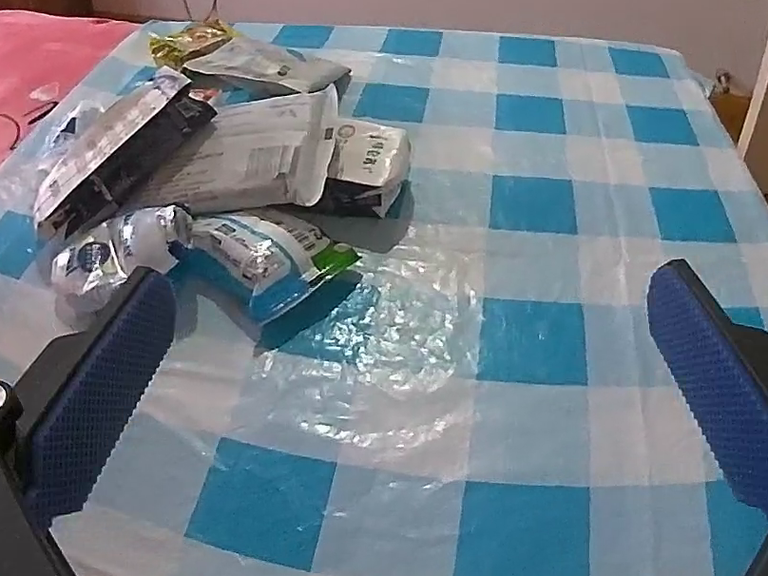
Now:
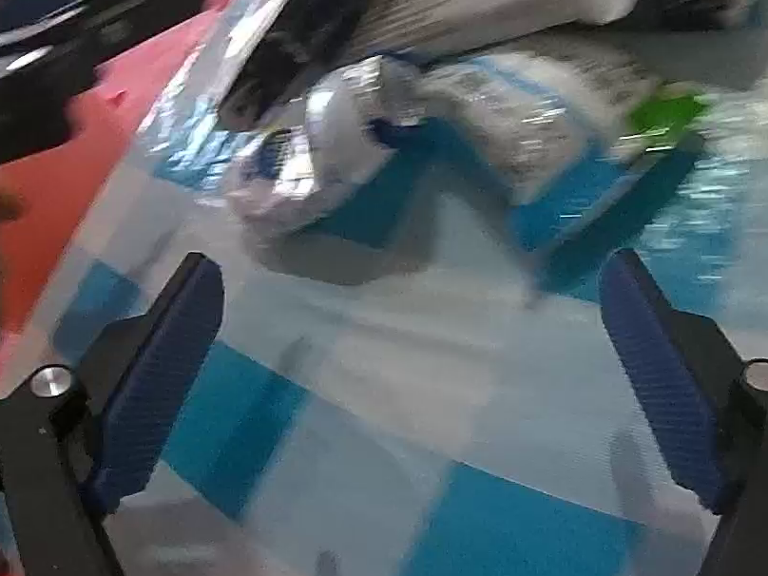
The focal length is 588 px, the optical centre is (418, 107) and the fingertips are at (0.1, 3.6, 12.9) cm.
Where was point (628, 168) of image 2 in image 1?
[311, 285]
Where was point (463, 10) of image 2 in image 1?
[222, 187]
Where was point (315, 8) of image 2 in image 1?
[121, 166]
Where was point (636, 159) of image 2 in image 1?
[315, 281]
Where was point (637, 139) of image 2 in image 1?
[317, 270]
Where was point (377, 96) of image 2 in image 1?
[173, 228]
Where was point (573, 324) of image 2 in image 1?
[282, 364]
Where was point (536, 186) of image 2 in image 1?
[261, 288]
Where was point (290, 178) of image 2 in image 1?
[105, 272]
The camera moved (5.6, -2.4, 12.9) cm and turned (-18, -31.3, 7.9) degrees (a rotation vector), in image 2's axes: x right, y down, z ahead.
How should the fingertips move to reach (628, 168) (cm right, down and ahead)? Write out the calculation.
Match in image 1: (311, 285)
Lens distortion: too large to triangulate
Estimated depth ≈ 15.6 cm
Right of the camera ≈ 5.9 cm
Down from the camera ≈ 1.7 cm
Offset = (right, down, depth) − fingertips = (5.9, 1.7, 15.6) − (0.1, 3.6, 12.9) = (5.8, -1.9, 2.7) cm
Would the fingertips close on that exact spot? no
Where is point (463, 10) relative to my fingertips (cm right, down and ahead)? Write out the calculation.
Match in image 1: (222, 187)
Lens distortion: too large to triangulate
Estimated depth ≈ 19.2 cm
Right of the camera = (x − centre x) × depth ÷ focal length = (463 − 418) × 19.2 ÷ 588 = 1.5 cm
Down from the camera = (y − centre y) × depth ÷ focal length = (10 − 107) × 19.2 ÷ 588 = -3.2 cm
Offset = (right, down, depth) − fingertips = (1.5, -3.2, 19.2) − (0.1, 3.6, 12.9) = (1.4, -6.8, 6.3) cm
Would the fingertips close on that exact spot? no
